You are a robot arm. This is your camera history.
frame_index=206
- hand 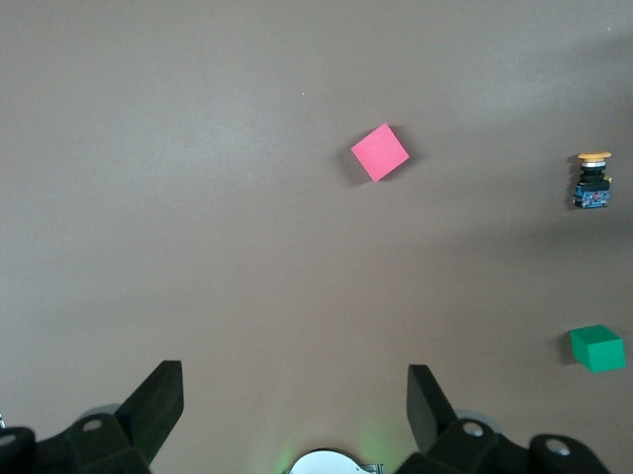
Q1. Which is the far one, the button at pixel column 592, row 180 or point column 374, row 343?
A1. Point column 374, row 343

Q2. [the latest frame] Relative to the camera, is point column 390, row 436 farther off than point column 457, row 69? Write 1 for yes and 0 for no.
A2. 1

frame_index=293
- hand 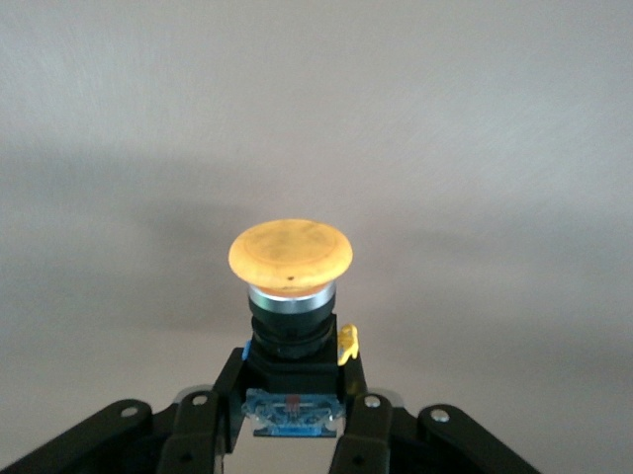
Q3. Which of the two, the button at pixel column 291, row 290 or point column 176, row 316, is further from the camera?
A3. Point column 176, row 316

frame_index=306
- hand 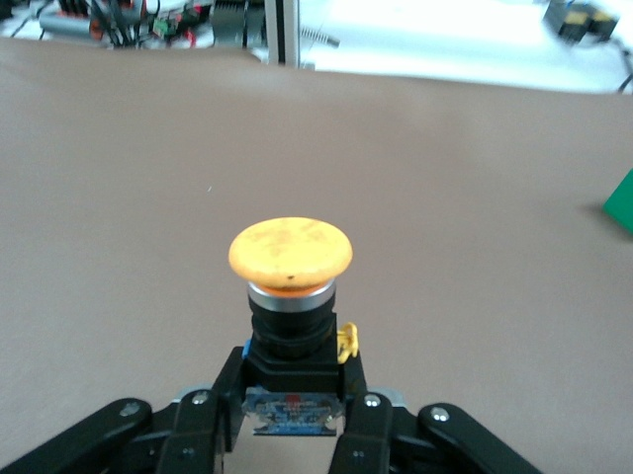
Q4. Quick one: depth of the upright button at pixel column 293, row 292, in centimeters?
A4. 11.4 cm

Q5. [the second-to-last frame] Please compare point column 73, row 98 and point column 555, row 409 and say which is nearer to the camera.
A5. Point column 73, row 98

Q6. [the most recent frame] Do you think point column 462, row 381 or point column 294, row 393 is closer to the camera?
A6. Point column 294, row 393

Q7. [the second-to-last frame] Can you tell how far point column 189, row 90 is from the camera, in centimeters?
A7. 22.2 cm

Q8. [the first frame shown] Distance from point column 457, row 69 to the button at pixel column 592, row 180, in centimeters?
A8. 25.3 cm

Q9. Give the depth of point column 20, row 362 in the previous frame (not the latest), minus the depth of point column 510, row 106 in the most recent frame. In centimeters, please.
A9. -23.3 cm

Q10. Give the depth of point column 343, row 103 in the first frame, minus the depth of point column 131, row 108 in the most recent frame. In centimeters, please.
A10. 11.7 cm

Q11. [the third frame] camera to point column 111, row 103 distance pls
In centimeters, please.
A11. 47.2 cm

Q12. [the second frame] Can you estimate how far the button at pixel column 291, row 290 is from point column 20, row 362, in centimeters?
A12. 24.5 cm

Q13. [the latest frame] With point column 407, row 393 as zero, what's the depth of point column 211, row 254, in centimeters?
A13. 7.2 cm

